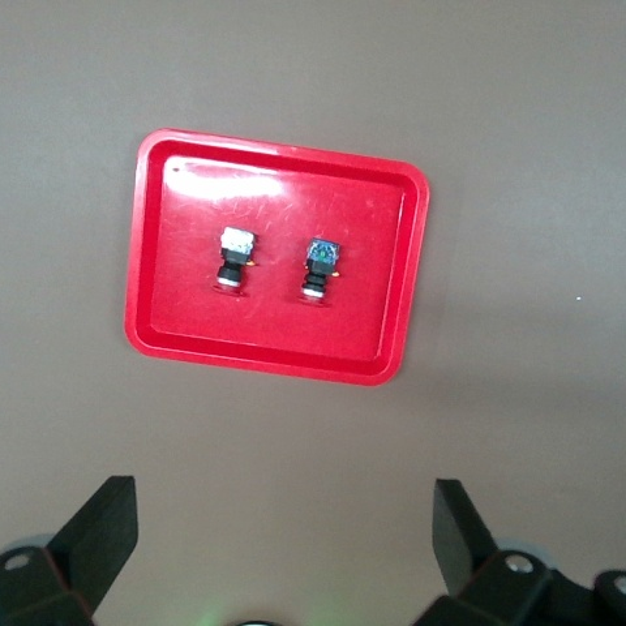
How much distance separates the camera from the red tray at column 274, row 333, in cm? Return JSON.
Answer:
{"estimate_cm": 62.9}
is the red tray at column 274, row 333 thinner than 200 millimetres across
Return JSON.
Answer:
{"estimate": false}
